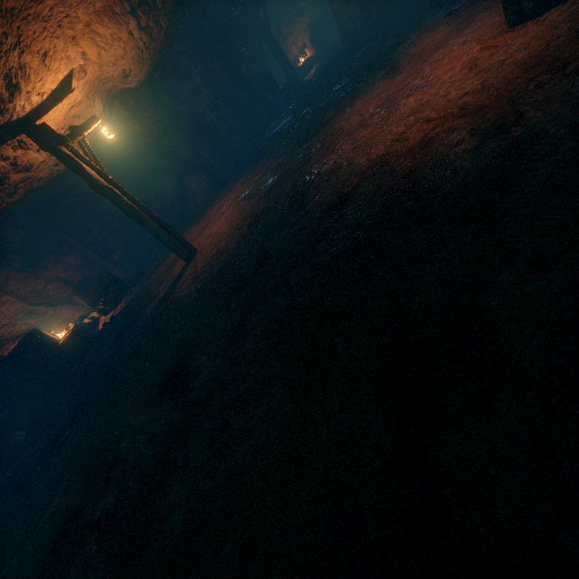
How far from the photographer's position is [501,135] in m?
3.37

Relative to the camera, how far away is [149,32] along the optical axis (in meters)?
8.22

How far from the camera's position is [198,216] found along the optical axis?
12734 millimetres

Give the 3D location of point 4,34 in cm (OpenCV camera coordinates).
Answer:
(-484, -432, 491)

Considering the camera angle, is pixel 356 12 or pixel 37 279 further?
pixel 37 279

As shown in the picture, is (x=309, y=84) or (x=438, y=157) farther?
(x=309, y=84)

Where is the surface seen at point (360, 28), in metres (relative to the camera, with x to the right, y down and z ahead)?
(2.82, -10.36, 11.49)

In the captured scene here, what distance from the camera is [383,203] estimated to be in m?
4.10

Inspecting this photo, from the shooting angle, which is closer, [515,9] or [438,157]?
[438,157]

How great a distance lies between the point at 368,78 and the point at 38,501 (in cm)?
1281

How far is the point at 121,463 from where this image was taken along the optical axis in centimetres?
420

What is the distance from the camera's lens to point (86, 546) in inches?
133

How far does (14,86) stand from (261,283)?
20.3ft

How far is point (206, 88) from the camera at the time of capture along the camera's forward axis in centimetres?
1401

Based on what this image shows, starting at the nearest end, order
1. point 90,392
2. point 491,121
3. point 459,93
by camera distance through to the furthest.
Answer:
1. point 491,121
2. point 459,93
3. point 90,392

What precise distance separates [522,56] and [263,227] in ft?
16.1

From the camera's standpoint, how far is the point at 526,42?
4.16 metres

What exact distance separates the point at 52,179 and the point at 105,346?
6044 mm

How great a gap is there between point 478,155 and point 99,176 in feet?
27.5

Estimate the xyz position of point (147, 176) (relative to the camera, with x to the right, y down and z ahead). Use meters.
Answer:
(-6.93, -5.51, 14.16)

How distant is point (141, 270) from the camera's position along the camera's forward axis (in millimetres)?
12930

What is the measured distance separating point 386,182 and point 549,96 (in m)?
1.93

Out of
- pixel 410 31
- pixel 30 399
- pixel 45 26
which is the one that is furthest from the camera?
pixel 30 399
